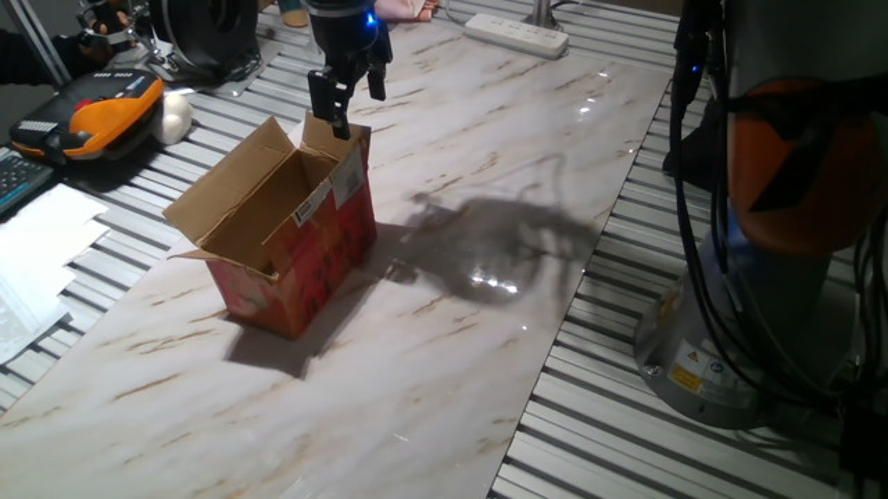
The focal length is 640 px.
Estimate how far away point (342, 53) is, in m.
0.725
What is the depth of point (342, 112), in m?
0.767
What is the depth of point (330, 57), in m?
0.733
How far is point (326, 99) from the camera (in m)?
0.735
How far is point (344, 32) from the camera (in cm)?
70.6
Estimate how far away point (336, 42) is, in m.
0.715
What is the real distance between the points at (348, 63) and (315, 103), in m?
0.061
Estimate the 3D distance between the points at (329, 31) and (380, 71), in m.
0.122
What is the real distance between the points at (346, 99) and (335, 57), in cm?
5.3
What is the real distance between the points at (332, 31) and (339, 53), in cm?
2.7
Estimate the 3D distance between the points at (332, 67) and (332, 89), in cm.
2.6
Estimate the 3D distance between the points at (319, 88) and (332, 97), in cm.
1.8
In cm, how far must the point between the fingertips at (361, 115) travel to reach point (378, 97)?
4.2
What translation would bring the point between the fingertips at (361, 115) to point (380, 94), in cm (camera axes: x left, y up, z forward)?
-2.4, 3.2, 1.8
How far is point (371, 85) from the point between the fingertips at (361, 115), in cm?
4.7
